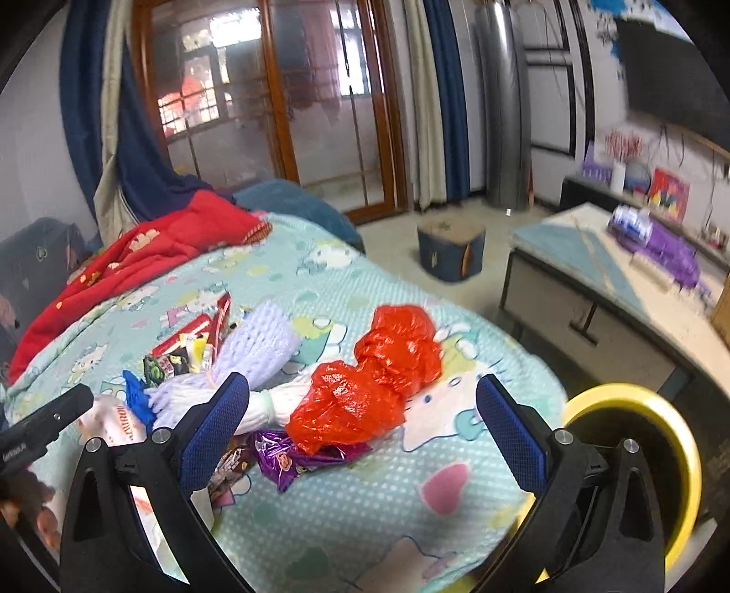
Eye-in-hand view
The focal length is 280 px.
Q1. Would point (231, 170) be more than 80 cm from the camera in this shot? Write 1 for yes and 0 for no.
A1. 1

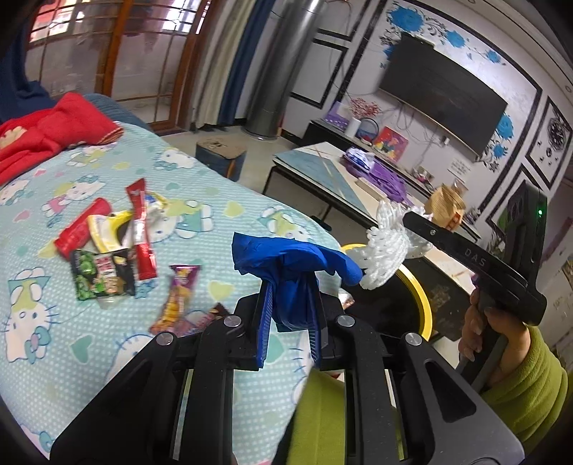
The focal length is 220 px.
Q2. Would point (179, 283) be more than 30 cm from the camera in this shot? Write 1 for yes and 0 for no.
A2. 0

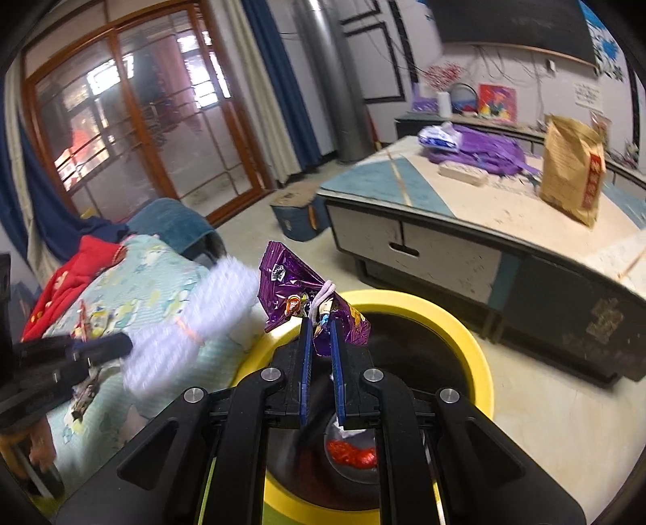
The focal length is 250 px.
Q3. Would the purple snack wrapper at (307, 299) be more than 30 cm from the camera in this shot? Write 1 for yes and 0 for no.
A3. 0

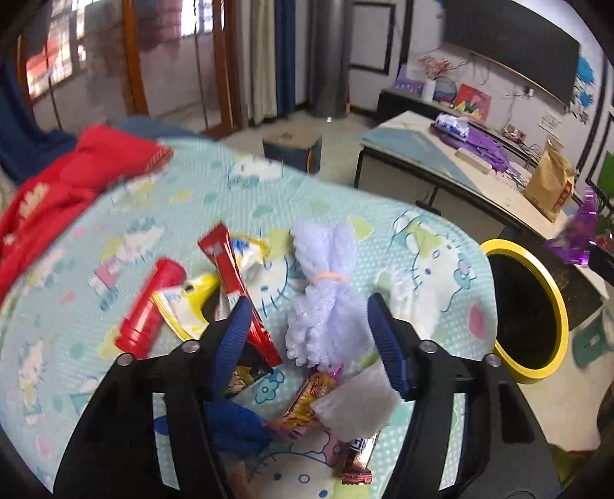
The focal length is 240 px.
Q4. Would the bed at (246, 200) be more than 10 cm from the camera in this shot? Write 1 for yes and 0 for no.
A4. 1

